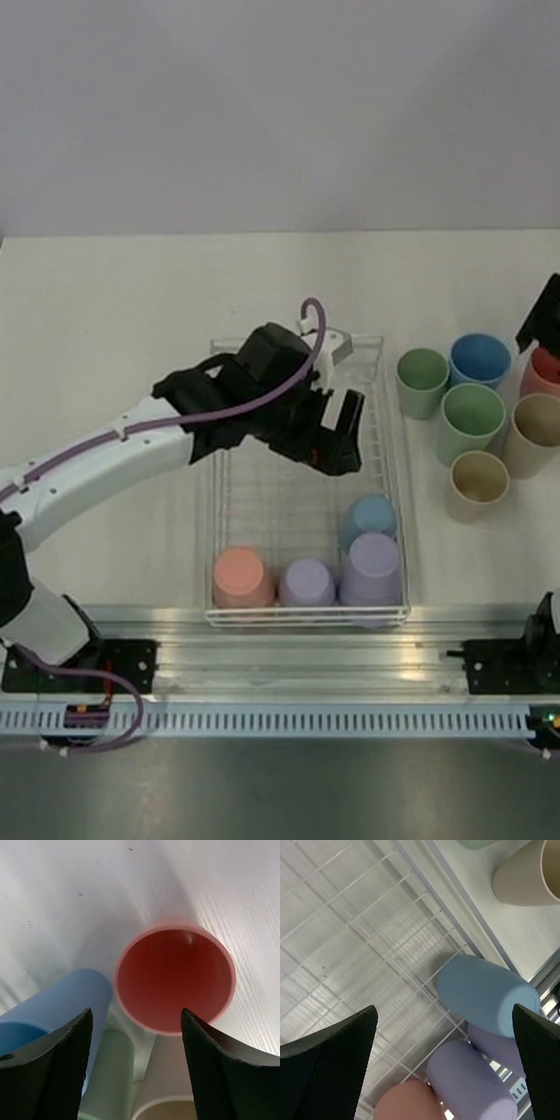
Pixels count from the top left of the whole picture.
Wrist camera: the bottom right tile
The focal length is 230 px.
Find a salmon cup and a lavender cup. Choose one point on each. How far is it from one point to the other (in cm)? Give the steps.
Salmon cup: pixel (409, 1102), depth ≈ 26.6 cm
Lavender cup: pixel (468, 1082), depth ≈ 24.8 cm
Gap across the image ≈ 7.5 cm
Depth gap = 26.6 − 24.8 = 1.8 cm
Distance = √(gap across the image² + depth gap²) = √(7.5² + 1.8²) = 7.7 cm
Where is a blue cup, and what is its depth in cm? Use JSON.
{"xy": [486, 997], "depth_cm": 20.9}
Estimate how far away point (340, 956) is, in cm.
26.2
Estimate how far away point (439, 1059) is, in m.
0.289
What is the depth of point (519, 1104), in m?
0.413
